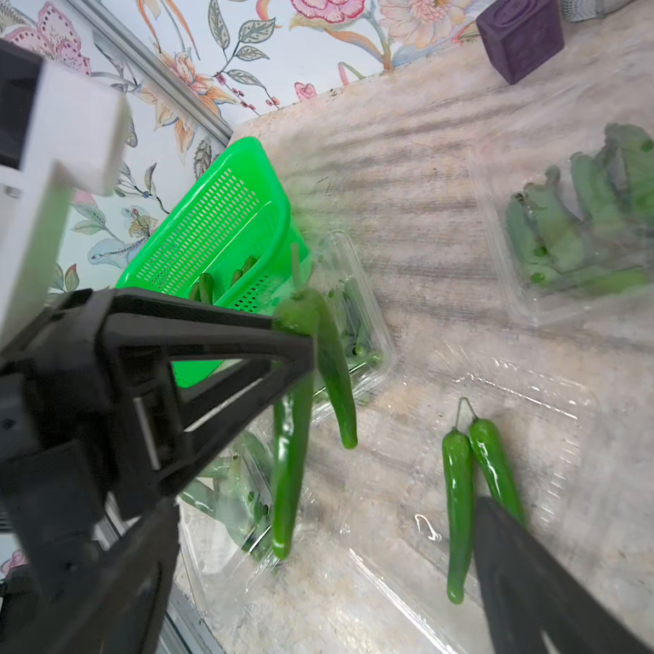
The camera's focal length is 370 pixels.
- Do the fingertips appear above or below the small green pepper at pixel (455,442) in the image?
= below
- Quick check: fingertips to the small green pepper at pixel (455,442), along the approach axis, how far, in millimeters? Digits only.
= 141
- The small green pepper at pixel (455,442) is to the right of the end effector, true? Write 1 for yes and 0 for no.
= 1
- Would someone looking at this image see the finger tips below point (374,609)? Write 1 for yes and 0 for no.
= 0
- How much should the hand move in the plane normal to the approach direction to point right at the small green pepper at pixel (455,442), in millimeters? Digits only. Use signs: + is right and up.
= [94, -110]
